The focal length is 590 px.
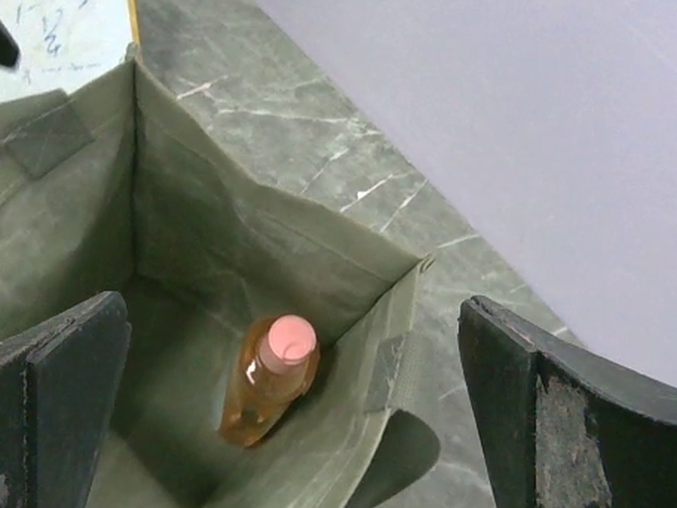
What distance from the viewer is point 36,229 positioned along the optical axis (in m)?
0.305

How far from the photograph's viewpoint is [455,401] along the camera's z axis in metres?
0.614

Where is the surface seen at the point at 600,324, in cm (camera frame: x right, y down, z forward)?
(29.5, 7.9, 67.0)

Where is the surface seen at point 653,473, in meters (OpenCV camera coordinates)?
(0.038, 0.026, 0.072)

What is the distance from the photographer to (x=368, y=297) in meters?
0.353

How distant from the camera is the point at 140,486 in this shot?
1.594 feet

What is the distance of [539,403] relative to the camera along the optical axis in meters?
0.104

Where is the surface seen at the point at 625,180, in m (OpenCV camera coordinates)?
(0.267, -0.069, 0.549)

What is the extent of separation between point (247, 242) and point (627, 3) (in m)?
0.354

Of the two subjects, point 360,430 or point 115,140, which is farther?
point 115,140

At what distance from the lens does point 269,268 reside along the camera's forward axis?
0.394 metres

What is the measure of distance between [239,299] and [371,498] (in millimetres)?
232

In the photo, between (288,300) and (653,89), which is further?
(653,89)

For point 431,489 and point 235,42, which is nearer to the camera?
point 431,489

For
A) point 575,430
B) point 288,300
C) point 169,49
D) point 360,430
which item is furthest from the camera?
point 169,49

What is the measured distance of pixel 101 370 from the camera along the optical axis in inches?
5.20

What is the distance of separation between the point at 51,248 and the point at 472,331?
26.4 centimetres

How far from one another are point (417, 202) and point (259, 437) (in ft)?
1.182

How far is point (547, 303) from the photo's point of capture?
2.319 ft

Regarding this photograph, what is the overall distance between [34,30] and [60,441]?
56.8cm

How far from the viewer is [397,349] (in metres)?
0.288

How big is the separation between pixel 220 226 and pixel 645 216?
40.1 centimetres

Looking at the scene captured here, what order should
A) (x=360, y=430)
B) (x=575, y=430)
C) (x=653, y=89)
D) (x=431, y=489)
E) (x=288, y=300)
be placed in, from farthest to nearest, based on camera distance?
1. (x=431, y=489)
2. (x=653, y=89)
3. (x=288, y=300)
4. (x=360, y=430)
5. (x=575, y=430)
